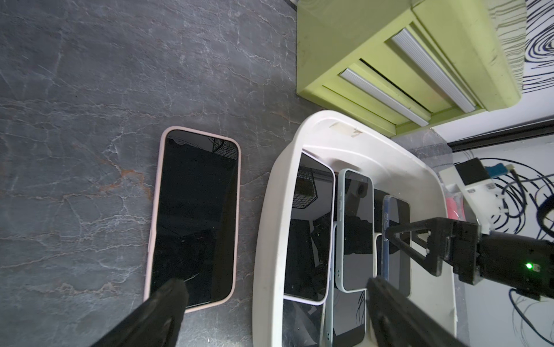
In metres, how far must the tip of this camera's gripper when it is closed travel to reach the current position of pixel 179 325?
0.05

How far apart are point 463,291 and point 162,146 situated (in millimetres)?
816

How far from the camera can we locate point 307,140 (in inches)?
9.24

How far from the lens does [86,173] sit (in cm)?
14.8

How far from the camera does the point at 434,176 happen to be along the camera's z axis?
0.33 meters

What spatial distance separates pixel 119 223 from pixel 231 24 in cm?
23.6

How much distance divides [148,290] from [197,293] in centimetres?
3.9

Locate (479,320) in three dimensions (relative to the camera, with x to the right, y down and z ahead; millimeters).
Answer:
(584, 387, 550)

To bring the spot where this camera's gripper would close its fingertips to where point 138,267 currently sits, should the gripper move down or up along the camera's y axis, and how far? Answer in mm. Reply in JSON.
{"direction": "down", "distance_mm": 20}

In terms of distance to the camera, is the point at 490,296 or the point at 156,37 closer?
the point at 156,37

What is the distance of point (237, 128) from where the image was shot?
0.22 metres

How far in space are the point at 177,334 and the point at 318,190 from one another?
0.609 ft

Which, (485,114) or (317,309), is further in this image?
(485,114)

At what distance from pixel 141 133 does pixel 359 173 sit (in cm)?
26.8

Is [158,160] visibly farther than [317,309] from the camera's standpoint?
No

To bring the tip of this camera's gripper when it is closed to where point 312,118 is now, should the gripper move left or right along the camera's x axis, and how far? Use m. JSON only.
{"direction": "right", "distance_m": 0.035}

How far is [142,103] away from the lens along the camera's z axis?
0.575 ft

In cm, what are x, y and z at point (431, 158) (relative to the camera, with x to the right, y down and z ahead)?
(44.0, -4.5, 54.4)

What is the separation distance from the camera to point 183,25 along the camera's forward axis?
0.671ft

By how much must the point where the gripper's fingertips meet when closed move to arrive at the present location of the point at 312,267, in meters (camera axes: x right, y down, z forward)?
(0.039, 0.041, 0.110)

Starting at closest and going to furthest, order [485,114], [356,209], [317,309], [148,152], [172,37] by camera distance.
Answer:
1. [148,152]
2. [172,37]
3. [317,309]
4. [356,209]
5. [485,114]

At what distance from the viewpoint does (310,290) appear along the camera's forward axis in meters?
0.20

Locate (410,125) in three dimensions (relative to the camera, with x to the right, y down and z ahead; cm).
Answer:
(26.9, -9.3, 38.5)

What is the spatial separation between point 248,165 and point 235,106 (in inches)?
2.61

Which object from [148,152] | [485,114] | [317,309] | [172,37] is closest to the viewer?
[148,152]

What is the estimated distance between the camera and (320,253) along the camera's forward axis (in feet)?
0.71

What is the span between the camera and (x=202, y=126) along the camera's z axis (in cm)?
20.3
